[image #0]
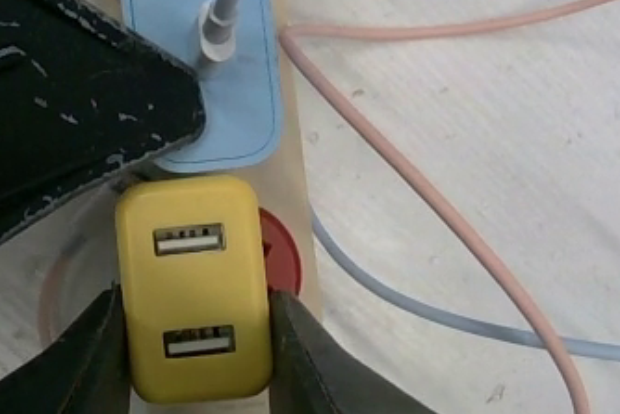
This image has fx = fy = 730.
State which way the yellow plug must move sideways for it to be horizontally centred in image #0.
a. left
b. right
b. right
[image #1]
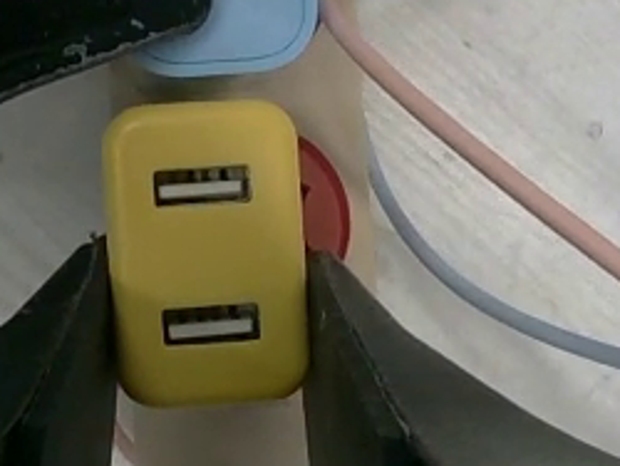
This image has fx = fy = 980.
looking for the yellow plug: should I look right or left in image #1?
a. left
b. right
a. left
